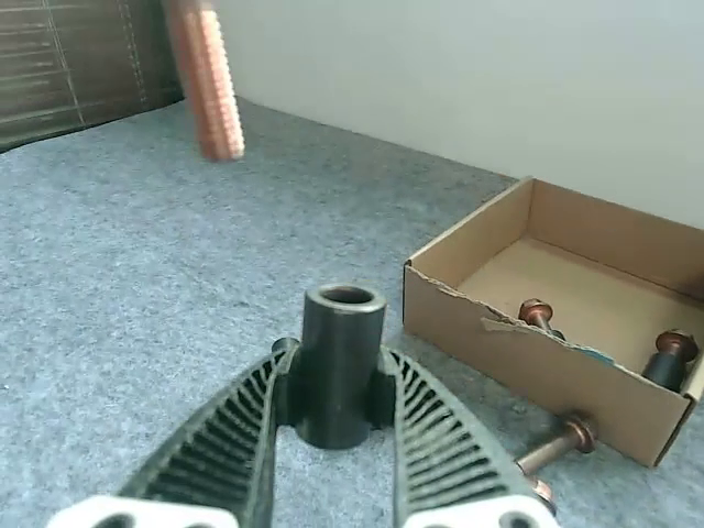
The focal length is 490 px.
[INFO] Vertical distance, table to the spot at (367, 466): 0 centimeters.
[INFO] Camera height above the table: 21 centimeters.
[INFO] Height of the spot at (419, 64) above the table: 9 centimeters.
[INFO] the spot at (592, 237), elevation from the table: 2 centimeters.
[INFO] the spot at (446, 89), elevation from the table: 7 centimeters.
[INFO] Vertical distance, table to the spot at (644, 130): 7 centimeters.
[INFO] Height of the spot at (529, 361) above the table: 3 centimeters.
